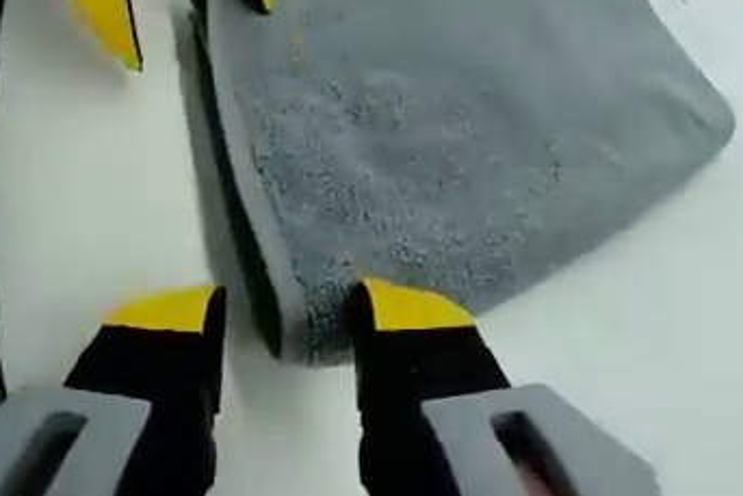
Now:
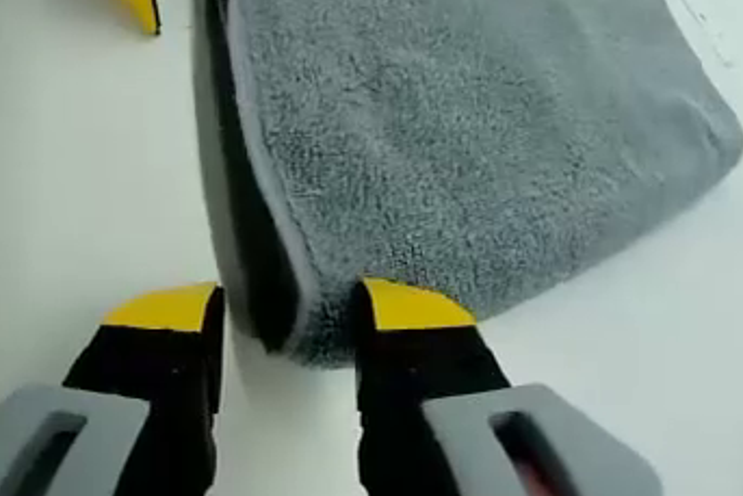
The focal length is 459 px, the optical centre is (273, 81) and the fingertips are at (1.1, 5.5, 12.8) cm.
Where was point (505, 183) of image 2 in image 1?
[489, 187]
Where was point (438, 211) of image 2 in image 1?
[425, 219]
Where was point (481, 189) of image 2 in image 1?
[465, 195]
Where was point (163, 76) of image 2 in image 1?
[157, 114]
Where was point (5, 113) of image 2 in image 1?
[14, 156]
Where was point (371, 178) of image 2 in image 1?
[357, 194]
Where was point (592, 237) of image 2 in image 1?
[582, 226]
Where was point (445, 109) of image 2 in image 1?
[424, 124]
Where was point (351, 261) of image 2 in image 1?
[349, 266]
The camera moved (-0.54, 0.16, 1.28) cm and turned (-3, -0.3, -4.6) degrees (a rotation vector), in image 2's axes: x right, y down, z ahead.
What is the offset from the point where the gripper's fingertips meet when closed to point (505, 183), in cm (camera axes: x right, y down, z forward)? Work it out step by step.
Same point in image 1: (489, 187)
Lens distortion: too large to triangulate
Estimated depth ~ 15.3 cm
Right of the camera ~ 8.7 cm
Down from the camera ~ 3.8 cm
From the fingertips = (right, down, depth) - fingertips = (8.7, 3.8, 15.3) - (1.1, 5.5, 12.8) = (7.6, -1.7, 2.5) cm
Would the fingertips close on that exact spot? no
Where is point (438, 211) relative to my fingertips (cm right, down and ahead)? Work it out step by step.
Same point in image 1: (425, 219)
Lens distortion: too large to triangulate
Estimated depth ~ 14.2 cm
Right of the camera ~ 5.5 cm
Down from the camera ~ 4.3 cm
From the fingertips = (right, down, depth) - fingertips = (5.5, 4.3, 14.2) - (1.1, 5.5, 12.8) = (4.4, -1.2, 1.4) cm
Would the fingertips close on that exact spot? maybe
